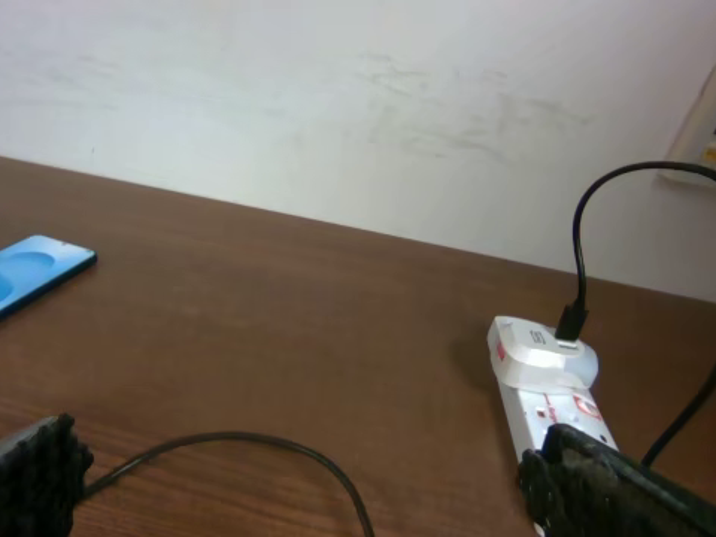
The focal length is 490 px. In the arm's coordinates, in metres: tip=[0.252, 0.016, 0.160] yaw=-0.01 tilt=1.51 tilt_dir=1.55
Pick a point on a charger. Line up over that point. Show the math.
Charger: pixel (227, 436)
Going straight down, the gripper lands: below the image
Error right in the image ≈ -0.030 m
Error up in the image ≈ 0.153 m
Image right, in the arm's axes = (cos(yaw), sin(yaw)) = (cos(-0.01), sin(-0.01)) = (1.000, -0.010)
Image up, in the arm's axes = (-sin(yaw), cos(yaw)) = (0.010, 1.000)
Move = error right * image right + error up * image up = -0.030 * (1.000, -0.010) + 0.153 * (0.010, 1.000) = (-0.028, 0.153) m
Target = tip + move = (0.252, 0.016) + (-0.028, 0.153) = (0.224, 0.169) m
Distance to move = sqrt((-0.028)^2 + 0.153^2) = 0.156 m
Lined up before moving (within 0.02 m)? 0.156 >= 0.02, so no
